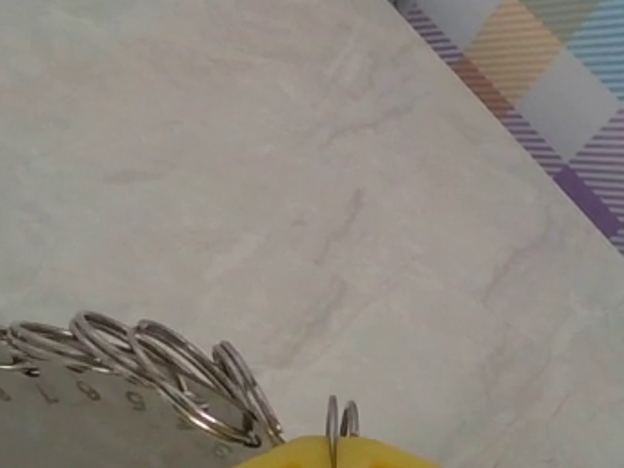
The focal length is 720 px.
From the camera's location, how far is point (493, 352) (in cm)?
50.4

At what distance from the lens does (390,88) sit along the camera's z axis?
66.5cm

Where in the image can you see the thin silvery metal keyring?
[131,356]

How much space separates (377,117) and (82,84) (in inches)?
10.01

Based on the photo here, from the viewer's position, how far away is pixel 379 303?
0.485 meters

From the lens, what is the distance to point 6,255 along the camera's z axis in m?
0.386

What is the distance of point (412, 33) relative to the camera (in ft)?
2.481

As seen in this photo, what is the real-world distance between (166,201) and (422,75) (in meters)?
0.350

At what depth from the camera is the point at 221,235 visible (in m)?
0.461

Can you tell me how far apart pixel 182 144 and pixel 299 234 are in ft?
0.335

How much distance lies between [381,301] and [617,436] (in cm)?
19.8

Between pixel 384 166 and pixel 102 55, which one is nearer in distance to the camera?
pixel 102 55

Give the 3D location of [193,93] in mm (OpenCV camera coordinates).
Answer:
(-89, -106, 536)

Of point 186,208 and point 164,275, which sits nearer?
point 164,275

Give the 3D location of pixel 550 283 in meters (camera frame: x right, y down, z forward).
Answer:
(0.196, 0.040, 0.585)

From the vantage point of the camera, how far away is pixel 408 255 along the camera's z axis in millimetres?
528

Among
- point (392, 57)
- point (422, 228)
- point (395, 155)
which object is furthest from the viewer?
point (392, 57)

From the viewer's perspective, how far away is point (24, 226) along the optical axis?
401 mm
